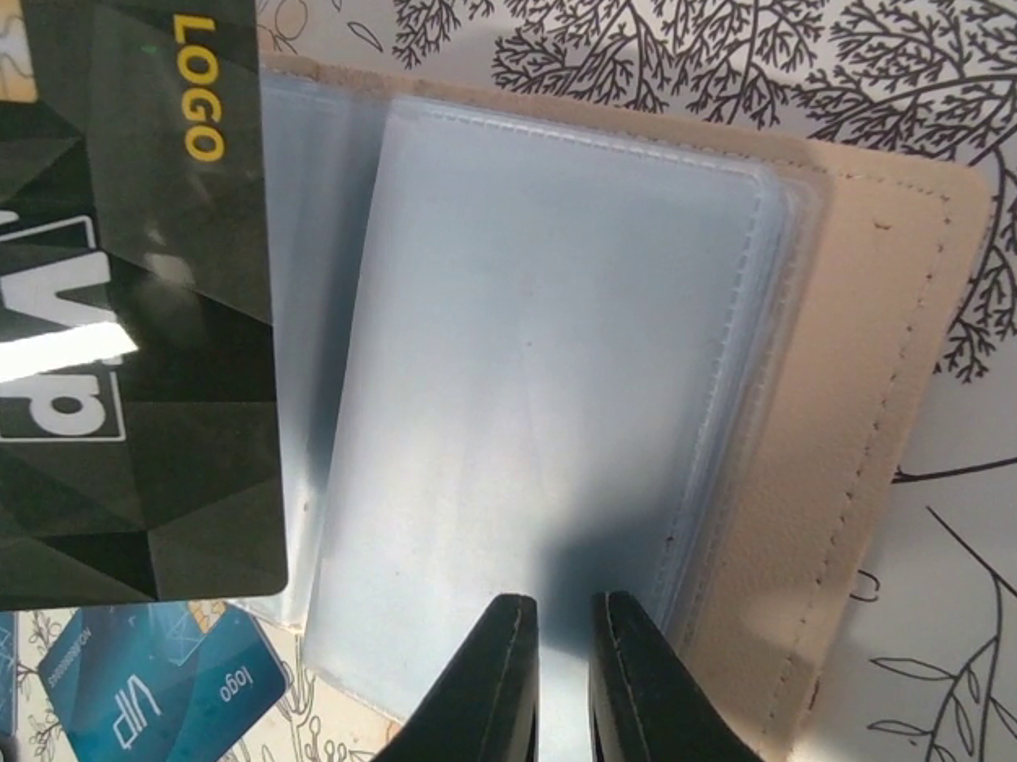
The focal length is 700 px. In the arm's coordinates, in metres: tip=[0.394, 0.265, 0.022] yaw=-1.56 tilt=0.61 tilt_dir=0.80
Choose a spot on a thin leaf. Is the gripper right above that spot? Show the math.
Thin leaf: at (1014, 725)
Where the gripper would land: (579, 626)
Gap right in the picture ~ 0.052 m
Gap up in the picture ~ -0.007 m
Picture right, in the arm's axes = (cos(yaw), sin(yaw)) = (cos(-1.56), sin(-1.56)) = (0.011, -1.000)
Picture up, in the arm's axes = (-sin(yaw), cos(yaw)) = (1.000, 0.011)
Move = gap right * picture right + gap up * picture up = 0.052 * (0.011, -1.000) + (-0.007) * (1.000, 0.011) = (-0.006, -0.052) m
Target = tip + move = (0.394, 0.265) + (-0.006, -0.052) = (0.388, 0.213) m
Length of the move = sqrt((-0.006)**2 + (-0.052)**2) = 0.052 m
Lined up (within 0.02 m)? 0.052 >= 0.02, so no
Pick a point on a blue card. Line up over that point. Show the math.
Blue card: at (161, 673)
Where the gripper would land: (579, 626)
Gap right in the picture ~ -0.113 m
Gap up in the picture ~ -0.034 m
Picture right, in the arm's axes = (cos(yaw), sin(yaw)) = (cos(-1.56), sin(-1.56)) = (0.011, -1.000)
Picture up, in the arm's axes = (-sin(yaw), cos(yaw)) = (1.000, 0.011)
Move = gap right * picture right + gap up * picture up = -0.113 * (0.011, -1.000) + (-0.034) * (1.000, 0.011) = (-0.035, 0.113) m
Target = tip + move = (0.394, 0.265) + (-0.035, 0.113) = (0.359, 0.378) m
Length of the move = sqrt((-0.035)**2 + 0.113**2) = 0.118 m
Lined up to begin with (within 0.02 m)? 0.118 >= 0.02, so no
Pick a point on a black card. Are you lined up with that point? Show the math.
Black card: at (75, 424)
Where the gripper would land: (579, 626)
Gap right in the picture ~ -0.055 m
Gap up in the picture ~ 0.030 m
Picture right, in the arm's axes = (cos(yaw), sin(yaw)) = (cos(-1.56), sin(-1.56)) = (0.011, -1.000)
Picture up, in the arm's axes = (-sin(yaw), cos(yaw)) = (1.000, 0.011)
Move = gap right * picture right + gap up * picture up = -0.055 * (0.011, -1.000) + 0.030 * (1.000, 0.011) = (0.029, 0.055) m
Target = tip + move = (0.394, 0.265) + (0.029, 0.055) = (0.423, 0.320) m
Length of the move = sqrt(0.029**2 + 0.055**2) = 0.062 m
Lined up (within 0.02 m)? 0.062 >= 0.02, so no
